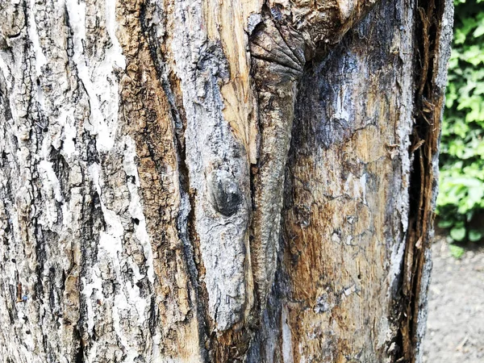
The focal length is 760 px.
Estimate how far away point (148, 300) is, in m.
0.74
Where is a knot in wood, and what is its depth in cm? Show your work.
Position in the image: (224, 193)
Opposite edges: (218, 170), (230, 215)
Apparent size = √((230 − 218)² + (215 − 170)²) = 47 px
True size ≈ 4.5 cm
Distance from the camera = focal length × true size / apparent size = 760 × 4.5 / 47 = 72.8 cm
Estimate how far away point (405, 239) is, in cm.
91.7
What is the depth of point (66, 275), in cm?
74.6
